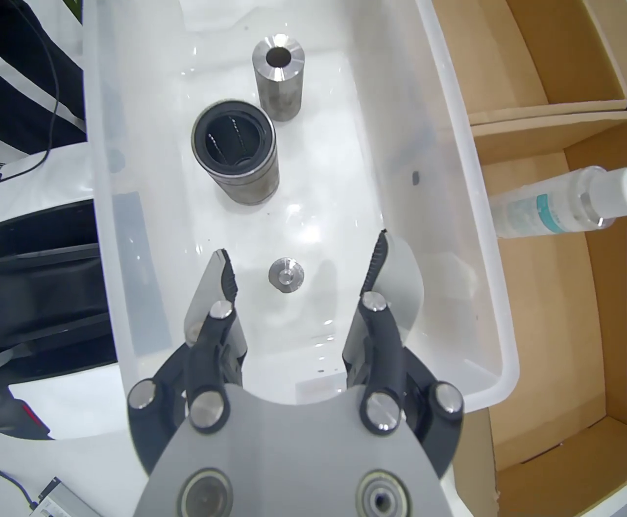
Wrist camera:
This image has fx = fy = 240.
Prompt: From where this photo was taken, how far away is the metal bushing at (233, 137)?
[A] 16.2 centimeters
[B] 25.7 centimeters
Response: [A]

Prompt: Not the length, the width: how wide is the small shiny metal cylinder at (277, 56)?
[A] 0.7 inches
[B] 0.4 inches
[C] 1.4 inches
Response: [C]

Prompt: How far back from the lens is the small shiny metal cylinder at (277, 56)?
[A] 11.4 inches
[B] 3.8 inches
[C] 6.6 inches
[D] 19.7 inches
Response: [C]

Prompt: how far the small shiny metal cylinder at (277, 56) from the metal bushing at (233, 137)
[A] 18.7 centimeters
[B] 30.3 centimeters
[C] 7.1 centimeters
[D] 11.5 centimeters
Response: [C]

